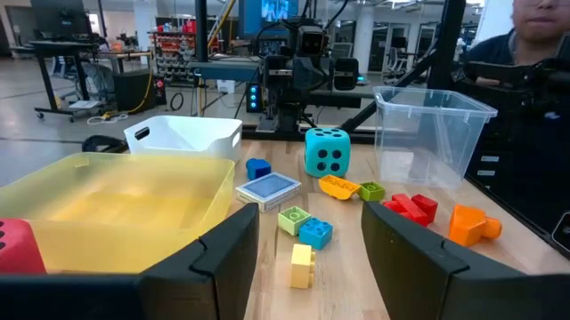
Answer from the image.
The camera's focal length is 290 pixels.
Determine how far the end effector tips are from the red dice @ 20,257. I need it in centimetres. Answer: 25.8
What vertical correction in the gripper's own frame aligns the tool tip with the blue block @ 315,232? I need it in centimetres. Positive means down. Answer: 14.9
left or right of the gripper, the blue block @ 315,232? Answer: right
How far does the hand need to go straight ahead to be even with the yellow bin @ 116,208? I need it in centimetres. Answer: 27.8
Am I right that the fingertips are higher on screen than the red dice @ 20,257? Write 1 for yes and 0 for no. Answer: 1
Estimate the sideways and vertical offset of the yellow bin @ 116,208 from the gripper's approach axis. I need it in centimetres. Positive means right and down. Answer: [-26.5, 15.3]
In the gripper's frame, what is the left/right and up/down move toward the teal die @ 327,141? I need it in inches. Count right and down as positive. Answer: [2.4, 3.5]
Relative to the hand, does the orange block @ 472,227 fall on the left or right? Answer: right
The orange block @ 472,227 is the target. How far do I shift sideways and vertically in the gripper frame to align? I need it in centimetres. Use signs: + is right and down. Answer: [22.3, 14.5]
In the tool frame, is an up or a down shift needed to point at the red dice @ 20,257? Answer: down
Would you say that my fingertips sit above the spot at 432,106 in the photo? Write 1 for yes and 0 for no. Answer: 0
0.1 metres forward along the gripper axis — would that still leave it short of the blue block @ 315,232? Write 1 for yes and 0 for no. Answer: 1
